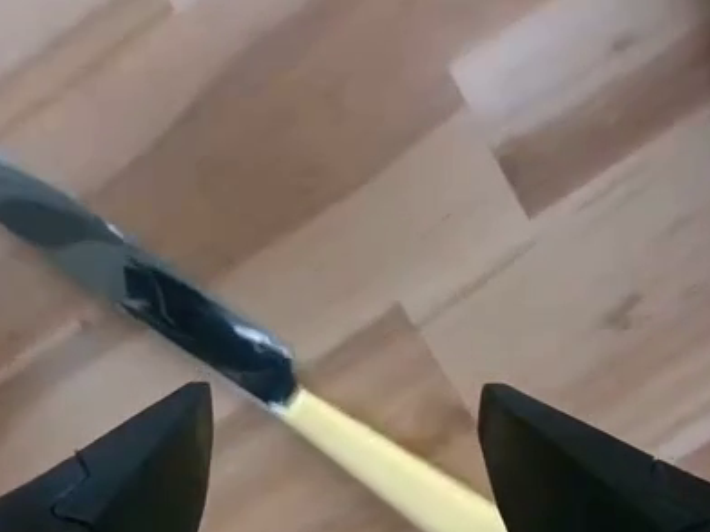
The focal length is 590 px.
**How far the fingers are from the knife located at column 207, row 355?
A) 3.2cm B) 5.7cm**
B) 5.7cm

